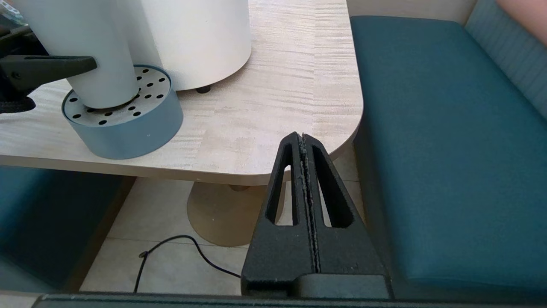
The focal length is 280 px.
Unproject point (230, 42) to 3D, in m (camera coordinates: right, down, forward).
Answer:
(-0.057, -0.148, 0.362)

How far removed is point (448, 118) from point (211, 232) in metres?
0.837

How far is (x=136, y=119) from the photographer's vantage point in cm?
28.2

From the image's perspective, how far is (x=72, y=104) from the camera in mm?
300

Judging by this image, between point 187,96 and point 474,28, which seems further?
point 474,28

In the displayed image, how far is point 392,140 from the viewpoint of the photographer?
0.719 metres

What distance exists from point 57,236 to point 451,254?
0.948m

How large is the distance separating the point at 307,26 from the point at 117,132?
1.267 ft

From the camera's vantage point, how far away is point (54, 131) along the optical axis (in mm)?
346

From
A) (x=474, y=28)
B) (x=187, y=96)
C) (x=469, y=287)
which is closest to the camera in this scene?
(x=187, y=96)

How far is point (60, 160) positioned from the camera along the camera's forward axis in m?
0.310

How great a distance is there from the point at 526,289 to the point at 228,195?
2.878 ft

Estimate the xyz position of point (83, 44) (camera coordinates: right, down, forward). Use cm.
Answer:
(-17.0, -9.8, 24.3)

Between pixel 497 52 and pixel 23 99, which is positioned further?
pixel 497 52

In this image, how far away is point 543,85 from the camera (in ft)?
2.647

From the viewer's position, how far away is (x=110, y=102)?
288mm

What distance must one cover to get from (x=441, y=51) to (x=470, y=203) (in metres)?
0.661

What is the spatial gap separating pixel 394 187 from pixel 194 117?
0.488 metres

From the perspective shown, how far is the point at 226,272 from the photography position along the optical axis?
2.930 feet

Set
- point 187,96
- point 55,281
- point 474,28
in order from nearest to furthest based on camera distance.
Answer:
point 187,96 → point 55,281 → point 474,28

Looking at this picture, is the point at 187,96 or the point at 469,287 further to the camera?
the point at 469,287

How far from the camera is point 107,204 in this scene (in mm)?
939

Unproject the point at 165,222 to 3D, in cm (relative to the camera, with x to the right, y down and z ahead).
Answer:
(-40.1, 24.9, 101.6)
